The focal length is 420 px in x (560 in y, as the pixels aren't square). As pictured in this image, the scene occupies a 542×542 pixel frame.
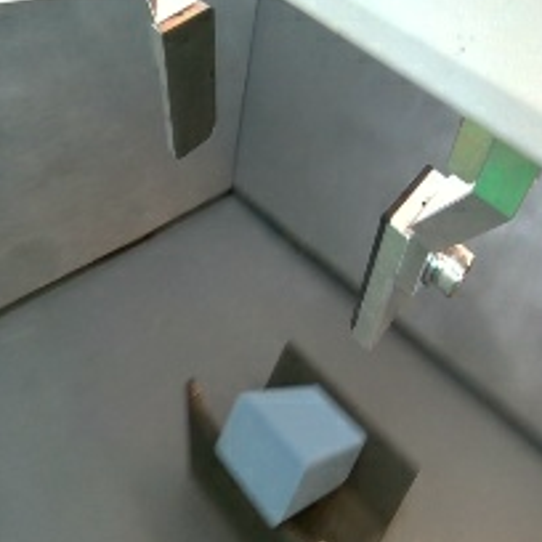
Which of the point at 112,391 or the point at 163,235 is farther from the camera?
the point at 163,235

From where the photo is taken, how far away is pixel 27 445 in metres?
0.29

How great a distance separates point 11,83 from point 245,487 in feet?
1.20

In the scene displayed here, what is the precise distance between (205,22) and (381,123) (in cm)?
35.6

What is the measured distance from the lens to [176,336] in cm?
38.0

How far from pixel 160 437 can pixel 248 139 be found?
12.61 inches

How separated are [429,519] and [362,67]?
36.1 centimetres

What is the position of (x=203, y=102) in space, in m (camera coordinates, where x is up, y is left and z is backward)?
(0.047, 0.025, -0.154)

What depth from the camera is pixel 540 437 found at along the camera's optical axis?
347 mm

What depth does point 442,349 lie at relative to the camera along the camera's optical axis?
390 millimetres

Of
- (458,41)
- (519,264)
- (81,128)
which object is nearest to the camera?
(458,41)

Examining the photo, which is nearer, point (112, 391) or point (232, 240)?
point (112, 391)

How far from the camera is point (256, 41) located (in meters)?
0.57

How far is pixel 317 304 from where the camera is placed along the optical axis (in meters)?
0.43

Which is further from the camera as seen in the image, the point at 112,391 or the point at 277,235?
the point at 277,235

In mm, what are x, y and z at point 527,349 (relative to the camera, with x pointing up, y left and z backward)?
(-50, -217, -363)

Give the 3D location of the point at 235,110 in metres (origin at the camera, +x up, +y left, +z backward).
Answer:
(0.156, 0.047, -0.544)

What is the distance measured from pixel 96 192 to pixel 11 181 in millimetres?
79

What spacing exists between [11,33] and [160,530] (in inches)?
14.82

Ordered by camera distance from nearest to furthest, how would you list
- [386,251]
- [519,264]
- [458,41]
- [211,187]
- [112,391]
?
[458,41], [386,251], [112,391], [519,264], [211,187]

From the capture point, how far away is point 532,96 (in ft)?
0.21

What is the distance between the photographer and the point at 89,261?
415mm

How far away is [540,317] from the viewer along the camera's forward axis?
36.4cm
